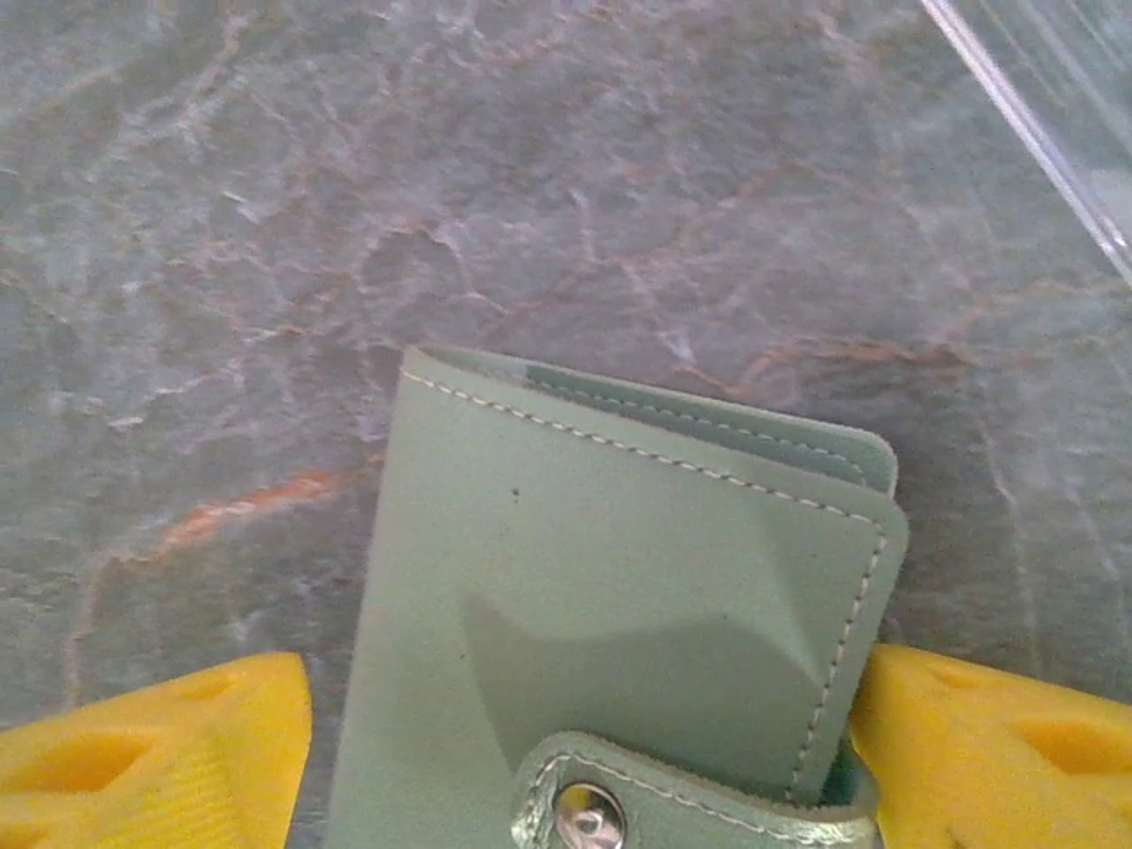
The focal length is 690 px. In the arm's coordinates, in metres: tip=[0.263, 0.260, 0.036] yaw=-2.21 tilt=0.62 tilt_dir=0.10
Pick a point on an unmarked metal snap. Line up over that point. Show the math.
Unmarked metal snap: pixel (588, 818)
Spot straight below the gripper: (575, 678)
Gap right in the image: about 0.009 m
Gap up in the image: about -0.008 m
Image right, in the arm's axes = (cos(yaw), sin(yaw)) = (cos(-2.21), sin(-2.21)) = (-0.597, -0.803)
Image up, in the arm's axes = (-sin(yaw), cos(yaw)) = (0.803, -0.597)
Move = gap right * image right + gap up * image up = 0.009 * (-0.597, -0.803) + (-0.008) * (0.803, -0.597) = (-0.012, -0.002) m
Target = tip + move = (0.263, 0.260) + (-0.012, -0.002) = (0.251, 0.258) m
Length of the move = sqrt((-0.012)^2 + (-0.002)^2) = 0.012 m
Already lined up (within 0.02 m)? 0.012 < 0.02, so yes
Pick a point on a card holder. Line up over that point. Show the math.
Card holder: pixel (602, 584)
Spot straight below the gripper: (575, 678)
Gap right in the image: about 0.008 m
Gap up in the image: about 0.016 m
Image right, in the arm's axes = (cos(yaw), sin(yaw)) = (cos(-2.21), sin(-2.21)) = (-0.597, -0.803)
Image up, in the arm's axes = (-sin(yaw), cos(yaw)) = (0.803, -0.597)
Move = gap right * image right + gap up * image up = 0.008 * (-0.597, -0.803) + 0.016 * (0.803, -0.597) = (0.008, -0.016) m
Target = tip + move = (0.263, 0.260) + (0.008, -0.016) = (0.271, 0.244) m
Length of the move = sqrt(0.008^2 + (-0.016)^2) = 0.018 m
Already lined up (within 0.02 m)? 0.018 < 0.02, so yes
